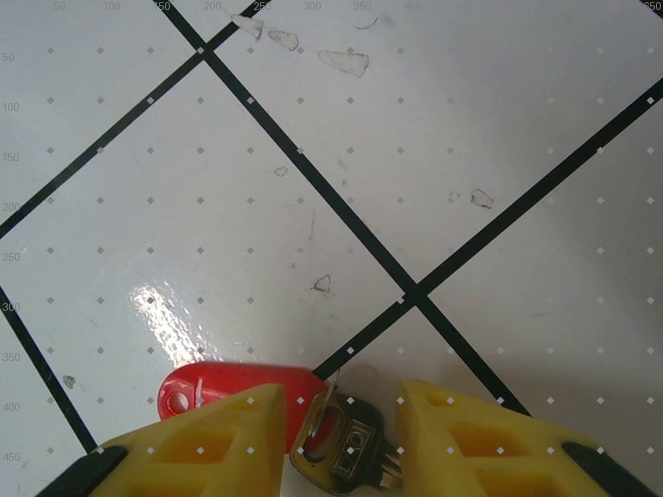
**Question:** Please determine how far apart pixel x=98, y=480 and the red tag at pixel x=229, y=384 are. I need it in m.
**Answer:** It's about 0.055 metres.

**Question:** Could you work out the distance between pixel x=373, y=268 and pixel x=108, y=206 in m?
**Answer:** Estimated: 0.085 metres.

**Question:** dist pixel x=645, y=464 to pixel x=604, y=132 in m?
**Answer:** I get 0.083 metres.

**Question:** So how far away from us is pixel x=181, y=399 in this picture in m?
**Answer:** 0.113 metres or so.

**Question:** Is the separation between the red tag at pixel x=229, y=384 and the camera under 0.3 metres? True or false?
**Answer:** true

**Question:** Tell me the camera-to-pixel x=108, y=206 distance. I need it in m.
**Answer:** Somewhere near 0.127 metres.

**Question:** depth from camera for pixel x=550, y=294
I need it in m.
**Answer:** Close to 0.104 metres.

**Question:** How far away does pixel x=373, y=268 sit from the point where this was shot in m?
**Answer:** I'd estimate 0.112 metres.

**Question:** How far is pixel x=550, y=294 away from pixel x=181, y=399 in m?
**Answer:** 0.103 metres

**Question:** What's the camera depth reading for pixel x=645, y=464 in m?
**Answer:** Roughly 0.097 metres.

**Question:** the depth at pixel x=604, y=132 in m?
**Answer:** Maybe 0.108 metres.

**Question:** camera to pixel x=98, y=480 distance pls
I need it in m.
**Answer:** Close to 0.057 metres.

